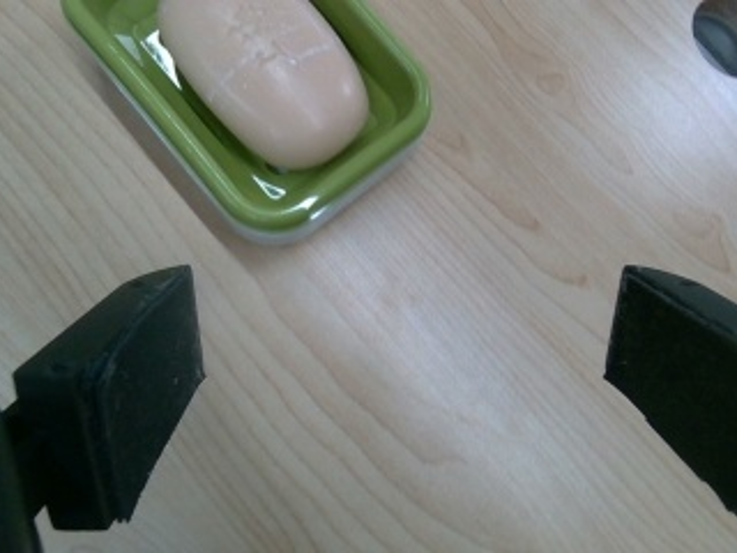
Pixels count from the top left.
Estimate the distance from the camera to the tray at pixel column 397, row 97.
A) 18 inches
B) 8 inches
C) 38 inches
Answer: B) 8 inches
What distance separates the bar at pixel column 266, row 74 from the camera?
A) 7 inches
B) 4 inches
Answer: A) 7 inches
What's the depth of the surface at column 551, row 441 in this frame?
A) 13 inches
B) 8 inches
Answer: B) 8 inches
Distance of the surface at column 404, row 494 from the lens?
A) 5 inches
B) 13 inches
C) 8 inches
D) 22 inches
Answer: C) 8 inches
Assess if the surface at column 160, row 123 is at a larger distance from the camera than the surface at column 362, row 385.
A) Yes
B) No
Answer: B) No
